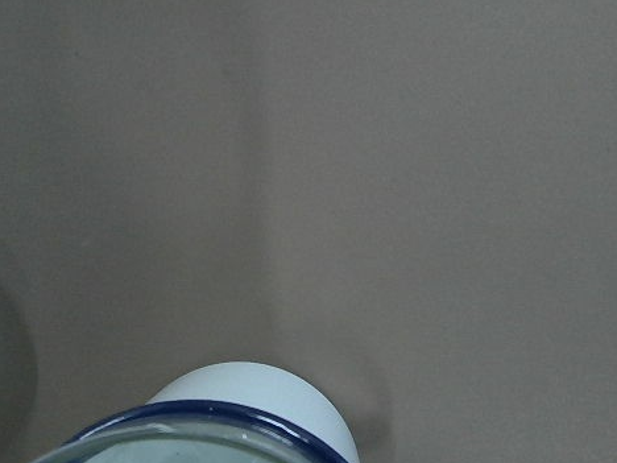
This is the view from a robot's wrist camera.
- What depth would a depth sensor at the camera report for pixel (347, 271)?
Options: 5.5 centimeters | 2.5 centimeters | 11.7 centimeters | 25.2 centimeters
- 25.2 centimeters
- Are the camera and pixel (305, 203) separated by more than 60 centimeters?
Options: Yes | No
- No
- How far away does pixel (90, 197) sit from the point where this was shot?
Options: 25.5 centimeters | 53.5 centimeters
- 25.5 centimeters
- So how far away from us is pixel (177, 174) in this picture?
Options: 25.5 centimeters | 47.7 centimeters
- 25.5 centimeters
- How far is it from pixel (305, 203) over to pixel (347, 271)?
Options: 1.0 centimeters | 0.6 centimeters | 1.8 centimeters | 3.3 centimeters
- 3.3 centimeters
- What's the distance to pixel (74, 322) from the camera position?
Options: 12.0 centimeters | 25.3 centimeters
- 25.3 centimeters
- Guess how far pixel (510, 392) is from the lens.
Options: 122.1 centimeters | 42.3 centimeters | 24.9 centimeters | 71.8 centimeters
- 24.9 centimeters
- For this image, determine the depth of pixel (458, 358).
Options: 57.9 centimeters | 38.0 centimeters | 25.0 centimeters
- 25.0 centimeters
